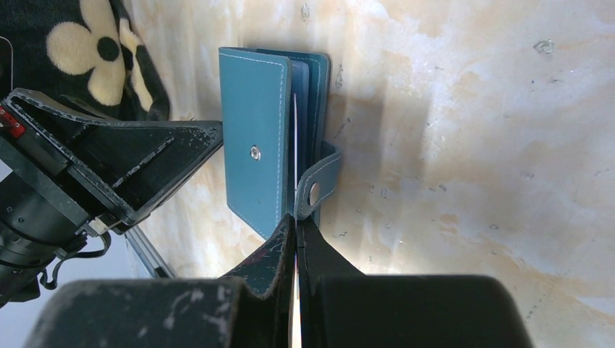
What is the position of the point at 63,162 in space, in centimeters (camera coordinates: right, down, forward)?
(-14.5, -0.8, 18.4)

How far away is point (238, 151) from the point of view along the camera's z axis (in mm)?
189

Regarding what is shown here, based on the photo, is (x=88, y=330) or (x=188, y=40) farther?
(x=188, y=40)

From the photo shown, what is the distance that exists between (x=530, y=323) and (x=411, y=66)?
0.103m

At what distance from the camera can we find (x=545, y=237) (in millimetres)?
101

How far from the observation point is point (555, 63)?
0.291 feet

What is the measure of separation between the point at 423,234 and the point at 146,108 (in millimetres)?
324

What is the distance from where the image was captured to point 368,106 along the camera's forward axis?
0.457 ft

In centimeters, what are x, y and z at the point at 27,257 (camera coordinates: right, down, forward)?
(-18.0, 5.2, 19.9)

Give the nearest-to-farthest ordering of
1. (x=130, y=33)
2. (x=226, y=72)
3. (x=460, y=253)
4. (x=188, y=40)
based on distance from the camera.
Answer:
(x=460, y=253), (x=226, y=72), (x=188, y=40), (x=130, y=33)

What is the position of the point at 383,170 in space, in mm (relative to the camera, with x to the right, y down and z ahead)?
(34, -3, 142)

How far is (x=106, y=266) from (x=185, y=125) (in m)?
0.607

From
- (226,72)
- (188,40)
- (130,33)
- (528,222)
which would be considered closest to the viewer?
(528,222)

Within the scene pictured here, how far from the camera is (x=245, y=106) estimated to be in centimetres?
17.0

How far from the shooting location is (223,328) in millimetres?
30

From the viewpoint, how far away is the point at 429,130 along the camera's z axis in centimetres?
12.1

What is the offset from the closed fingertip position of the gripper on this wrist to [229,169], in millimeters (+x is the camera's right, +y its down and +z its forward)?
(-47, -25, 54)

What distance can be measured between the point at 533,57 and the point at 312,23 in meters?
0.097

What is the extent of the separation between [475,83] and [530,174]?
0.035 m

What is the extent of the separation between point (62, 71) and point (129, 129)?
17.8cm

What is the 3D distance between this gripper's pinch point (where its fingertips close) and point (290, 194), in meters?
0.020

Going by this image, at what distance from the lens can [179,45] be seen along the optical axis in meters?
0.265

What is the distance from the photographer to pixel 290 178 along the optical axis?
0.163 meters

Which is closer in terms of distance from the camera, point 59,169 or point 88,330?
point 88,330

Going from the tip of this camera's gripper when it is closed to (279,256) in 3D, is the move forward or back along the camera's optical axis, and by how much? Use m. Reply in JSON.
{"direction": "back", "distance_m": 0.057}

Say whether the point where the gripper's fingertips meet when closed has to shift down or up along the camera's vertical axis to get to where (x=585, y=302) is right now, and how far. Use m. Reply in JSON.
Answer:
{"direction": "down", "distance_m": 0.019}

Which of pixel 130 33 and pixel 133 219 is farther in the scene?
pixel 130 33
